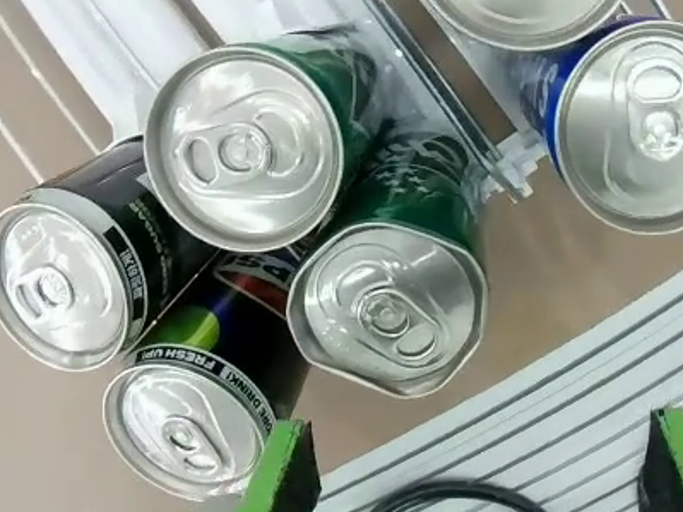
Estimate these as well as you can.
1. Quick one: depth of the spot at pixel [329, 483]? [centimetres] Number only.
56.3
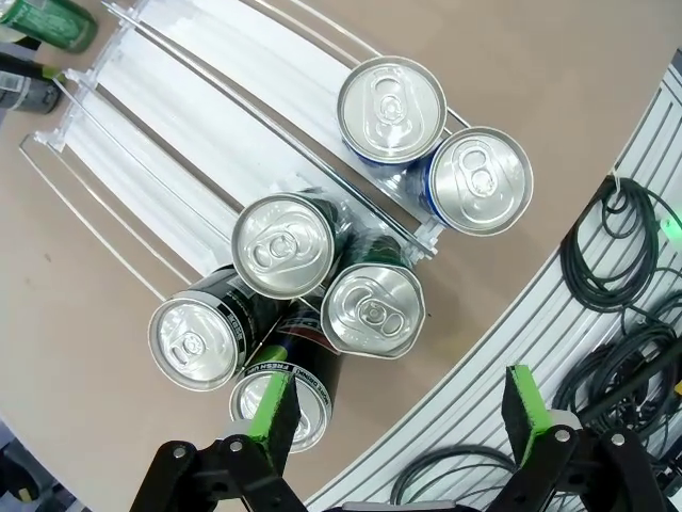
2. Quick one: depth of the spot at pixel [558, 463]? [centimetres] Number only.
7.5
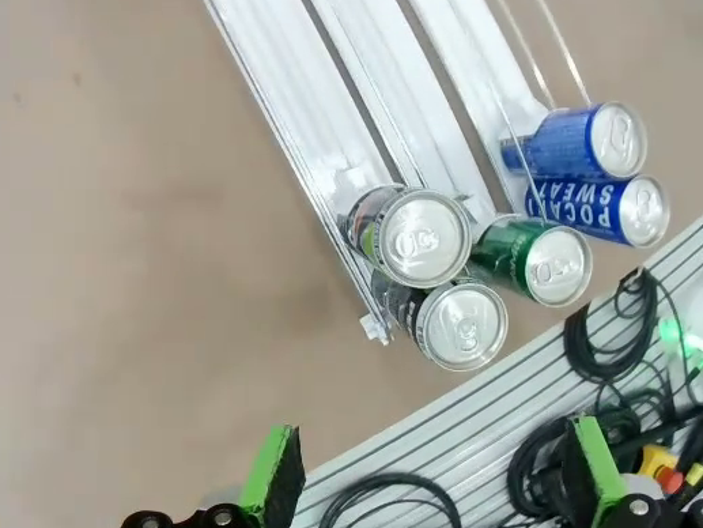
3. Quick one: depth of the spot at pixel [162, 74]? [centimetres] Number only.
35.7
